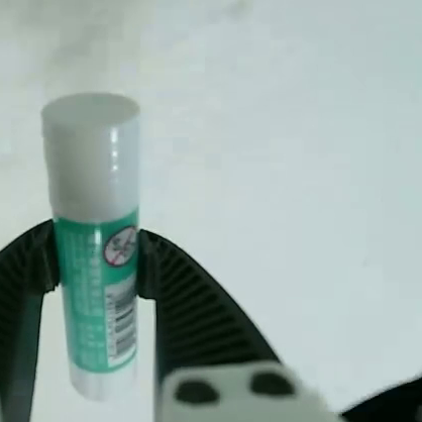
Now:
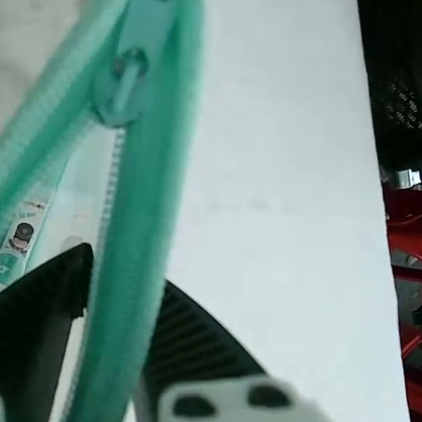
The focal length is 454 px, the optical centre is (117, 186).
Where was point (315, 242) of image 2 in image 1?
out of view
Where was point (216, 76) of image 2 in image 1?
out of view
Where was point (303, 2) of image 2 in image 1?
out of view
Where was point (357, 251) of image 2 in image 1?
out of view
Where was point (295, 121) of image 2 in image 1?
out of view
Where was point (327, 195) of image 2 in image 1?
out of view
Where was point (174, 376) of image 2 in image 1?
on the gripper
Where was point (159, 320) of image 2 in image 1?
on the gripper
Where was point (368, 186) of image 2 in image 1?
out of view
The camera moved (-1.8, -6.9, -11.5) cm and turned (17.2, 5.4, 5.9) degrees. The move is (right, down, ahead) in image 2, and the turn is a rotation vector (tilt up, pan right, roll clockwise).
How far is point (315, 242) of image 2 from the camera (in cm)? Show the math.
In image 1: out of view, so can't triangulate
Estimated depth ≈ 38.7 cm
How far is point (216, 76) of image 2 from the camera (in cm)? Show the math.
In image 1: out of view, so can't triangulate
Estimated depth ≈ 32.4 cm
